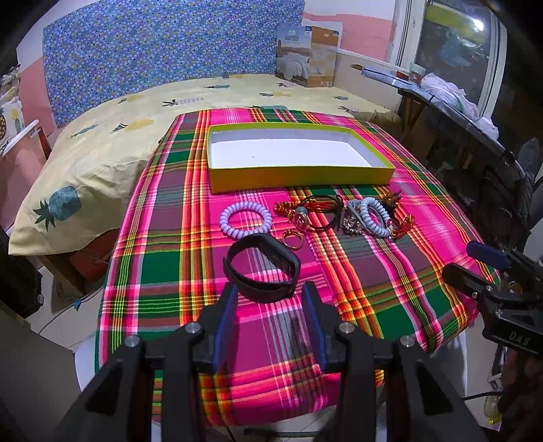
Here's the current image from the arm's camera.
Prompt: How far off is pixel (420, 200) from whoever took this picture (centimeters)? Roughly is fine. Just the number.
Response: 29

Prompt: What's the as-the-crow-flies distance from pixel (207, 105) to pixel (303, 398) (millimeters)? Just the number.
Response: 935

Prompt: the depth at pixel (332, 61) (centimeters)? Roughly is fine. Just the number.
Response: 115

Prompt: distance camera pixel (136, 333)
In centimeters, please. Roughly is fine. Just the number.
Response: 13

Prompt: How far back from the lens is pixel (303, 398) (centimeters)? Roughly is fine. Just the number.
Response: 11

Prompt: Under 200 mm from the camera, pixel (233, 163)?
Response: Nope.

